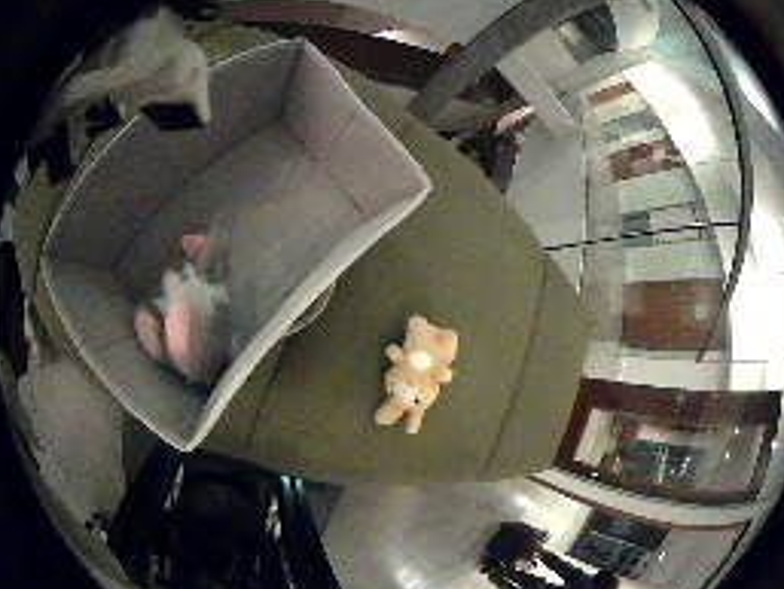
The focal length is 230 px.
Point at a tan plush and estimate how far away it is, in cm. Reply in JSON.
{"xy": [419, 367], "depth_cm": 32.1}
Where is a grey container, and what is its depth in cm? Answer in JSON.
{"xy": [303, 178], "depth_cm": 28.4}
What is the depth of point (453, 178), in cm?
45.0
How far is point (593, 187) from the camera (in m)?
2.279
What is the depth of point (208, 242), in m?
0.224
